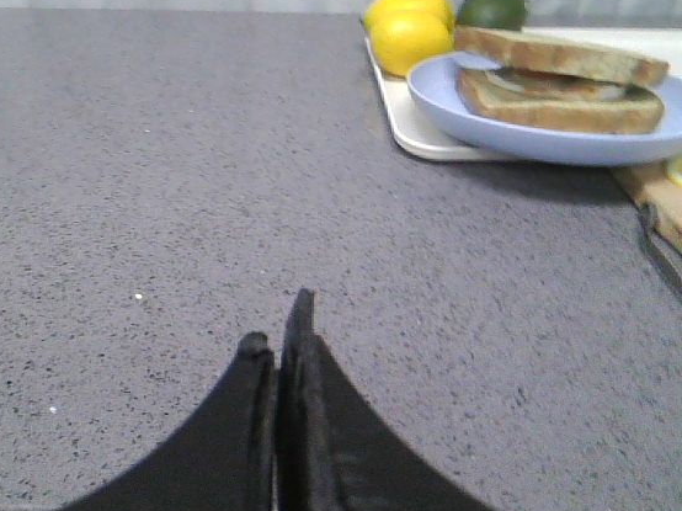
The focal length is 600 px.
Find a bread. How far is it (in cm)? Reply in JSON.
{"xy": [529, 51], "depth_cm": 42.0}
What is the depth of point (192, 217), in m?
0.40
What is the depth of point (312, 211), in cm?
40.5
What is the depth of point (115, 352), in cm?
30.0
